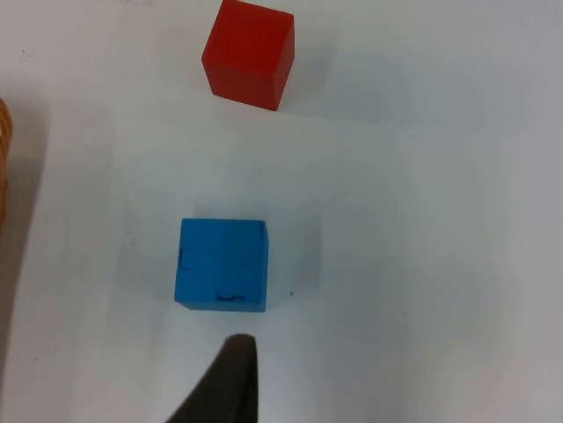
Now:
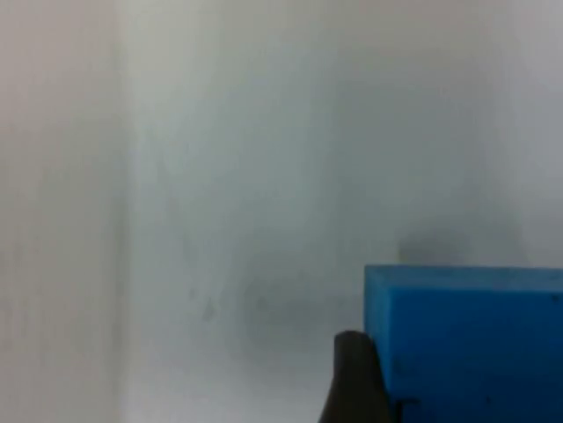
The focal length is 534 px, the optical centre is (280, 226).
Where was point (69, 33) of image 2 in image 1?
[89, 120]
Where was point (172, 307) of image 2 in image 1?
[117, 241]
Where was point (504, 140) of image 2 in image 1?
[272, 180]
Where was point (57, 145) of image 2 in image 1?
[76, 167]
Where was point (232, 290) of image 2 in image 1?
[146, 236]
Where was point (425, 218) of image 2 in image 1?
[235, 211]
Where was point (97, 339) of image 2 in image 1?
[80, 253]
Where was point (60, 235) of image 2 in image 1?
[70, 206]
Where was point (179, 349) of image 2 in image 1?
[117, 260]
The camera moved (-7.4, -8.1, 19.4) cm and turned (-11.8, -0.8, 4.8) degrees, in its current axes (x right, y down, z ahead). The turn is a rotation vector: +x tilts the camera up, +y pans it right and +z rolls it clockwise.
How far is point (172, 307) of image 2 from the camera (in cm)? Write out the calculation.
Same point in image 1: (117, 241)
Lens distortion: small
Without the rotation = (117, 241) rotated by (11.8, 0.8, -4.8) degrees = (120, 144)
Parallax in y = 144 - 307 = -163 px
Pixels from centre = 144 - 226 = -82 px
Depth = (focal length * move down - pixels from centre * move ahead) / parallax = (534 * (-8.1) - (-82) * 19.4) / (-163) = (-4325.4 - (-1590.8)) / (-163) = -2734.6 / (-163) = 16.8 cm
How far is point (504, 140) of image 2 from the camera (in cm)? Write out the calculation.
Same point in image 1: (272, 180)
Lens distortion: small
Without the rotation = (272, 180) rotated by (11.8, 0.8, -4.8) degrees = (271, 66)
Parallax in x = 271 - 504 = -233 px
Pixels from centre = 271 - 280 = -9 px
Depth = (focal length * move right - pixels from centre * move ahead) / parallax = (534 * (-7.4) - (-9) * 19.4) / (-233) = (-3951.6 - (-174.6)) / (-233) = -3777 / (-233) = 16.2 cm
